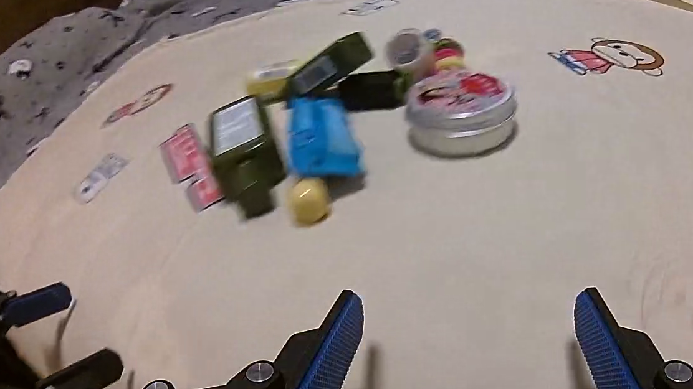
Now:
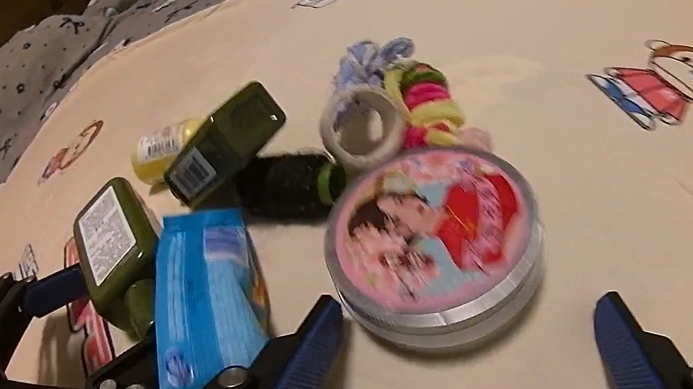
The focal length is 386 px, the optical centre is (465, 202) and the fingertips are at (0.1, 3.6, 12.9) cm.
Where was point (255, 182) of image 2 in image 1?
[354, 85]
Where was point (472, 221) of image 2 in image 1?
[481, 90]
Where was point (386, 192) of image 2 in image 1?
[436, 87]
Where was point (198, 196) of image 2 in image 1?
[317, 87]
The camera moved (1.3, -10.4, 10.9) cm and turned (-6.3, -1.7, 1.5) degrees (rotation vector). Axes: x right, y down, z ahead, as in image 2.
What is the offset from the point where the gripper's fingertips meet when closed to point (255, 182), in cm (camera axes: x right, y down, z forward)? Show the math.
In image 1: (354, 85)
Lens distortion: too large to triangulate
Depth ≈ 14.4 cm
Right of the camera ≈ -8.8 cm
Down from the camera ≈ -0.8 cm
From the fingertips = (right, down, depth) − fingertips = (-8.8, -0.8, 14.4) − (0.1, 3.6, 12.9) = (-8.9, -4.4, 1.5) cm
Between the fingers? no
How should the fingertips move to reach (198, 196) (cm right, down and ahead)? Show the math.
In image 1: (317, 87)
Lens distortion: too large to triangulate
Depth ≈ 14.1 cm
Right of the camera ≈ -11.9 cm
Down from the camera ≈ -0.3 cm
From the fingertips = (right, down, depth) − fingertips = (-11.9, -0.3, 14.1) − (0.1, 3.6, 12.9) = (-12.0, -3.9, 1.2) cm
Between the fingers? no
